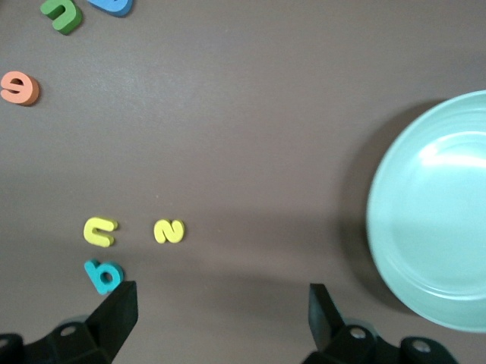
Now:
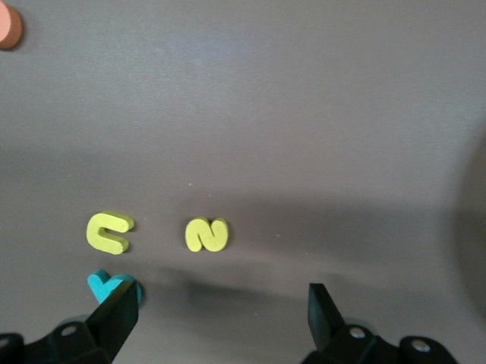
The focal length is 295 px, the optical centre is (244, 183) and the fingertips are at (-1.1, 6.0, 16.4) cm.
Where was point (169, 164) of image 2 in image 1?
[142, 182]
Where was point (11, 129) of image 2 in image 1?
[29, 159]
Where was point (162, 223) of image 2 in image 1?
[138, 223]
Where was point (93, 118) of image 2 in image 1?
[88, 151]
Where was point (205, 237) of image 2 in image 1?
[168, 233]
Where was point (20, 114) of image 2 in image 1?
[35, 149]
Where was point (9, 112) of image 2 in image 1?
[27, 148]
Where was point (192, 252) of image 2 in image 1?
[159, 244]
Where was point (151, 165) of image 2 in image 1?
[130, 183]
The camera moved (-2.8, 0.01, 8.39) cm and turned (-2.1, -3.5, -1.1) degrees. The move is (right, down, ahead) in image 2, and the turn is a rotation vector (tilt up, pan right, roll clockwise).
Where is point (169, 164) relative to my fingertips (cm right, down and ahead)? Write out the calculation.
In image 1: (142, 182)
Lens distortion: small
Without the rotation = (142, 182) rotated by (2.1, 3.5, 1.1) degrees = (162, 170)
Disparity in x = 162 − 169 = -7 px, too small to triangulate
Depth ≈ 17.6 cm
Right of the camera = (x − centre x) × depth ÷ focal length = (169 − 244) × 17.6 ÷ 295 = -4.5 cm
Down from the camera = (y − centre y) × depth ÷ focal length = (164 − 183) × 17.6 ÷ 295 = -1.1 cm
From the fingertips = (right, down, depth) − fingertips = (-4.5, -1.1, 17.6) − (-1.1, 6.0, 16.4) = (-3.4, -7.1, 1.2) cm
If I closed now, would that point be between the fingertips? no
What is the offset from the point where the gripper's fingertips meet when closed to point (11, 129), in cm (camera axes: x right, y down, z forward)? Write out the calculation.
In image 1: (29, 159)
Lens distortion: small
Without the rotation = (29, 159) rotated by (2.1, 3.5, 1.1) degrees = (55, 145)
Disparity in x = 55 − 11 = 44 px
Pixels from centre = 55 − 244 = -189 px
Depth = (focal length × move right − pixels from centre × move ahead) ÷ disparity = (295 × (-2.8) − (-189) × 8.39) ÷ 44 = (-826 − (-1585.71)) ÷ 44 = 759.71 ÷ 44 = 17.3 cm
Right of the camera ≈ -13.8 cm
Down from the camera ≈ -3.2 cm
From the fingertips = (right, down, depth) − fingertips = (-13.8, -3.2, 17.3) − (-1.1, 6.0, 16.4) = (-12.7, -9.2, 0.9) cm
If I closed now, would that point be between the fingertips? no
